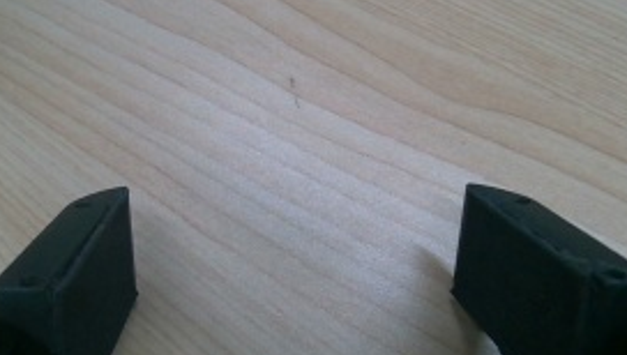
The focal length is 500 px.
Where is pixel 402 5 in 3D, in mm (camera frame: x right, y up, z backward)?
(26, 51, -152)

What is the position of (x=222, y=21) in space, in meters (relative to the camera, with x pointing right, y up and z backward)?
(-0.026, 0.045, -0.142)

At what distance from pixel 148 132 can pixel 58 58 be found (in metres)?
0.037

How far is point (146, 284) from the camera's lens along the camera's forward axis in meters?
0.101

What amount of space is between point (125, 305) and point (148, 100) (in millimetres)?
55

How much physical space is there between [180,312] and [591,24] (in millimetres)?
140

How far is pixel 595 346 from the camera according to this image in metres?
0.067

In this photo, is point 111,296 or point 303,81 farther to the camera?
point 303,81

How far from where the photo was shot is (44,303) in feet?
0.185

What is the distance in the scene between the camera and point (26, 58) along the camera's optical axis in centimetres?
12.9

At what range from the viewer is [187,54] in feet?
0.442

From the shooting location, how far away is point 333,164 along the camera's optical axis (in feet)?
0.397

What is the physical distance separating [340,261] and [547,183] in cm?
5.4

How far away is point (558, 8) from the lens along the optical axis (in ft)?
0.515

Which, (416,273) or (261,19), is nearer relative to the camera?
(416,273)

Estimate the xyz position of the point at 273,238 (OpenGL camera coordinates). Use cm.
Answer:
(-0.9, -1.3, -11.0)

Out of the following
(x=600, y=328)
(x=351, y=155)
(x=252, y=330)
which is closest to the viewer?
(x=600, y=328)

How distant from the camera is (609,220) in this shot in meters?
0.121

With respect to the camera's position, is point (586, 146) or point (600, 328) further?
point (586, 146)

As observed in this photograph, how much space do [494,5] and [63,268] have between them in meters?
0.141

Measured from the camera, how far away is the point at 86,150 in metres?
0.116

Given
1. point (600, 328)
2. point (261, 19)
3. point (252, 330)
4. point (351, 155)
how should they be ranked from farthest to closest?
point (261, 19)
point (351, 155)
point (252, 330)
point (600, 328)

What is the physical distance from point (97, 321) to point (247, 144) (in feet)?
0.203
